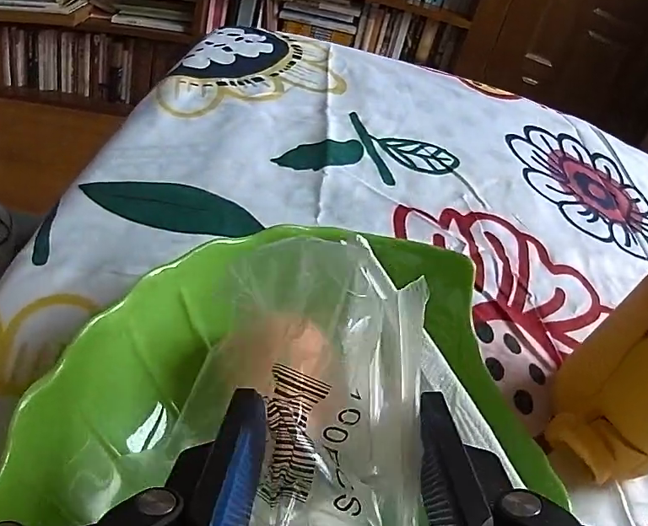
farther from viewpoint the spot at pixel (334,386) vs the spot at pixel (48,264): The spot at pixel (48,264)
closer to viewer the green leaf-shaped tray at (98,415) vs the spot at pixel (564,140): The green leaf-shaped tray at (98,415)
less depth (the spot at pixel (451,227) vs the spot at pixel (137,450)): The spot at pixel (137,450)
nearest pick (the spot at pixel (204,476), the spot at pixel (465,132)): The spot at pixel (204,476)
